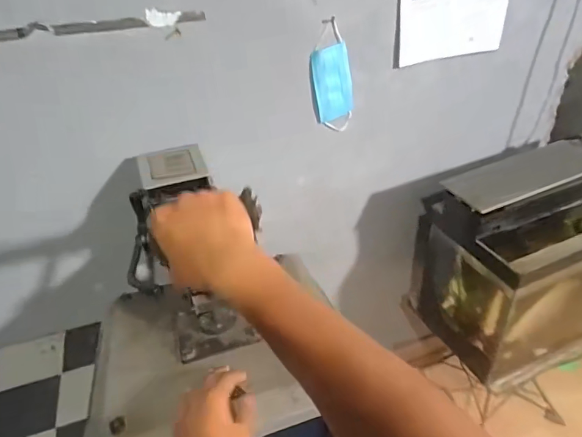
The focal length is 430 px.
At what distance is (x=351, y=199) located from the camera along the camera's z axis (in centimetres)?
120.9

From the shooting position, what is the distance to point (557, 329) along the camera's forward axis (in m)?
1.215

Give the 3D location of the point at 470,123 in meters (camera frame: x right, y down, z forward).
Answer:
(0.563, -0.297, 1.333)

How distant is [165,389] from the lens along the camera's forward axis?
0.573 metres

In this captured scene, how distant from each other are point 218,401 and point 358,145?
81.4 centimetres

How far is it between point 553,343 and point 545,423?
0.639 meters

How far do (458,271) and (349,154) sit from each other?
1.436 ft

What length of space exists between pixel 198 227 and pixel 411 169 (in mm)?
1052

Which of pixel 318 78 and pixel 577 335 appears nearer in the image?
pixel 318 78

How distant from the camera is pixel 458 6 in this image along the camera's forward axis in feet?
3.462

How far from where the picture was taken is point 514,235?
1343 millimetres

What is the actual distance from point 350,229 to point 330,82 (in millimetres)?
432

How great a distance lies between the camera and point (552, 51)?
124.2cm

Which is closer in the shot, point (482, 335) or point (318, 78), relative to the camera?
point (318, 78)

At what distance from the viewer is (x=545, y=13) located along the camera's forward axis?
1.170 metres

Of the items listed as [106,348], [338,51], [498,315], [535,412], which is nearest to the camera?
[106,348]

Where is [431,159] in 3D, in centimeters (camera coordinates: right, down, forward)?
(44.5, -18.8, 134.8)

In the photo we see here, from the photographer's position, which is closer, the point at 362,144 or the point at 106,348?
the point at 106,348

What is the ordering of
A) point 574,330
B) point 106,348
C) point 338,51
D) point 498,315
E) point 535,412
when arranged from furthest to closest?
1. point 535,412
2. point 574,330
3. point 498,315
4. point 338,51
5. point 106,348

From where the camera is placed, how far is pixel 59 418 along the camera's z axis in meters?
0.832

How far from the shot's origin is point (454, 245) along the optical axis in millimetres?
1131

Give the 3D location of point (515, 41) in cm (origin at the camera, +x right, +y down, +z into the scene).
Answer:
(63.5, -50.2, 120.3)

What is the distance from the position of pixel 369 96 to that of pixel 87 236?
79.8 cm
